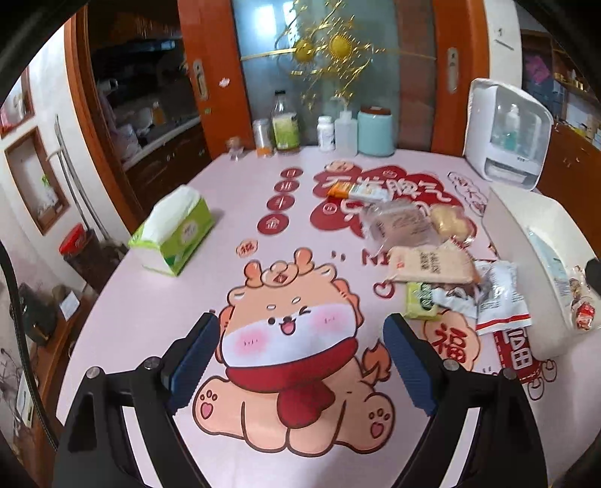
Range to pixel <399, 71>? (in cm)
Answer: About 48.5 cm
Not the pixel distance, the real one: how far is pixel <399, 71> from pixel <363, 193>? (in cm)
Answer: About 48.3 cm
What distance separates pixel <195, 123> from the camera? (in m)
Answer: About 1.562 m
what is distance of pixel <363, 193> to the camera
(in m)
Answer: About 0.410 m
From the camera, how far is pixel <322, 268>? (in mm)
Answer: About 318 mm
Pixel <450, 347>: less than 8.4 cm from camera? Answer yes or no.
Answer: No
